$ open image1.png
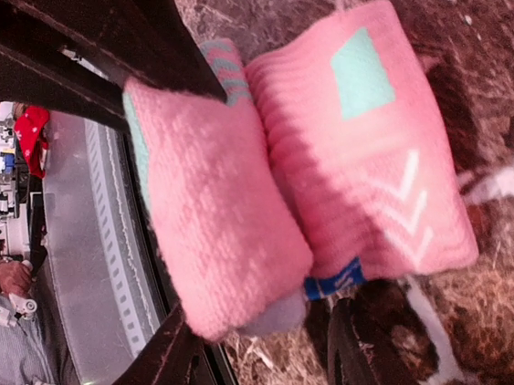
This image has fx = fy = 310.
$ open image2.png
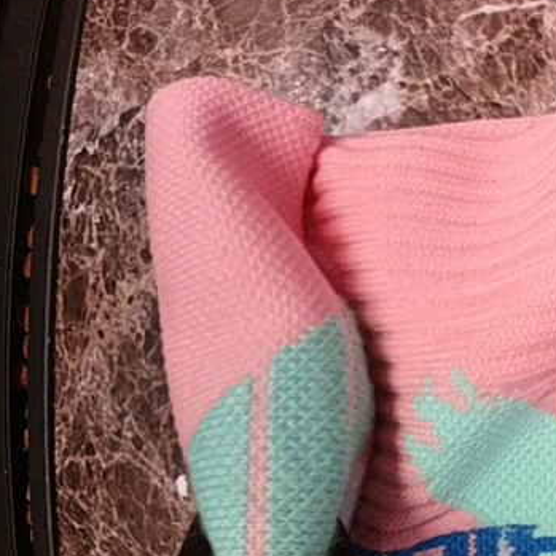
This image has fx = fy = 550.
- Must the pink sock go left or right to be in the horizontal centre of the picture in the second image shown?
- Left.
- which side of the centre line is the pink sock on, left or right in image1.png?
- Right.
